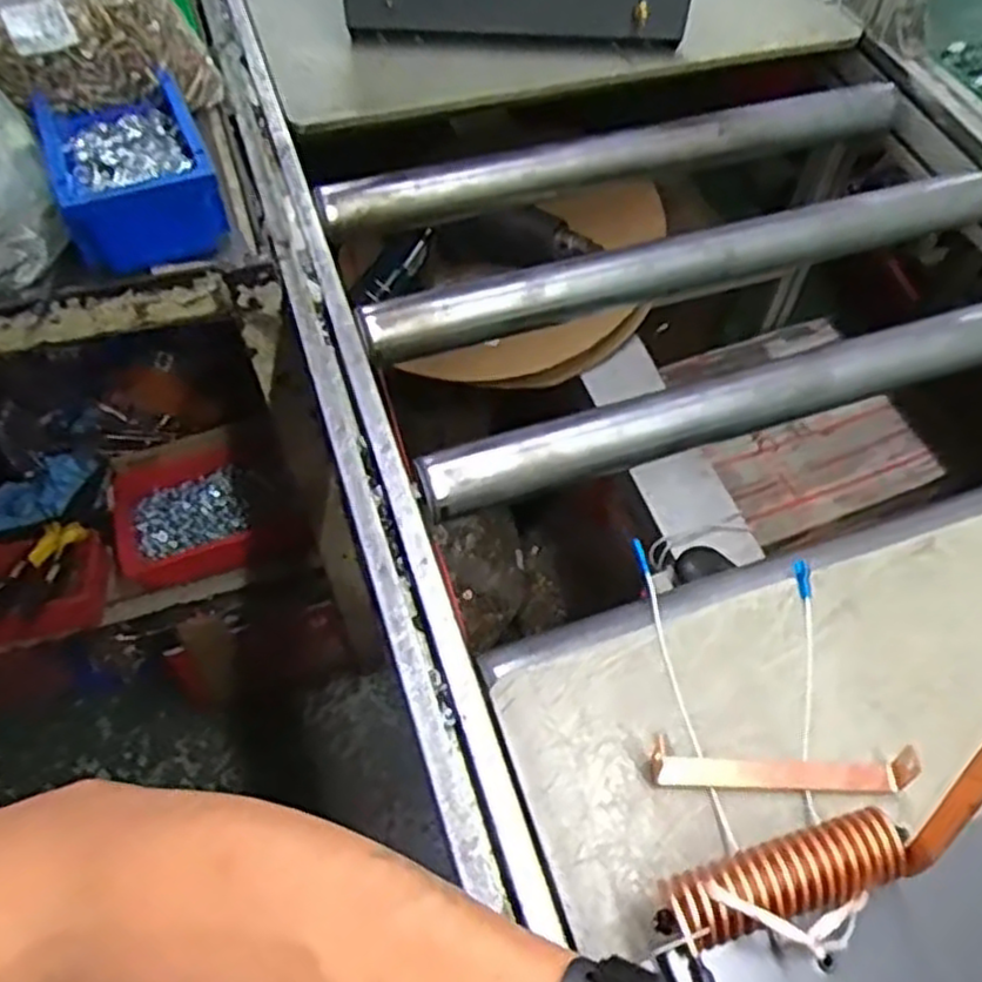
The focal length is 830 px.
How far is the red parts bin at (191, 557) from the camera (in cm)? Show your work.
Edge pixels: (116, 562), (249, 530)
Real span ≈ 14.7 cm
Span in the image = √((249 - 116)² + (562 - 530)²) = 137 px
Depth = focal length × real span / span in the image = 830 × 14.7 / 137 = 89.1 cm
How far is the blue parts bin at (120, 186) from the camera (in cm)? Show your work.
Edge pixels: (160, 69), (202, 259)
Real span ≈ 13.9 cm
Span in the image = √((202 - 160)² + (259 - 69)²) = 195 px
Depth = focal length × real span / span in the image = 830 × 13.9 / 195 = 59.2 cm
